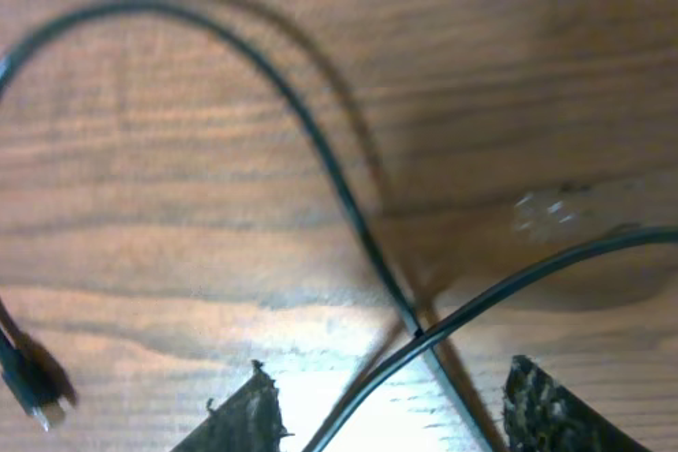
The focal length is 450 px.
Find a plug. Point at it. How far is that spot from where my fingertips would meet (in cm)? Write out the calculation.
Where the fingertips would meet: pixel (377, 406), depth ≈ 9.5 cm
Plug: pixel (32, 384), depth ≈ 15.6 cm
Forward = object depth − fingertip depth = 15.6 − 9.5 = 6.1 cm
Right of the fingertips ≈ -12.3 cm
Down from the fingertips ≈ 1.5 cm
Straight-line distance = √(forward² + right² + down²) = √(6.1² + (-12.3)² + 1.5²) = 13.8 cm
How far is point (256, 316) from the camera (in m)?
0.148
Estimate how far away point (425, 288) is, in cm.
14.1
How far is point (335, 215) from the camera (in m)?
0.143
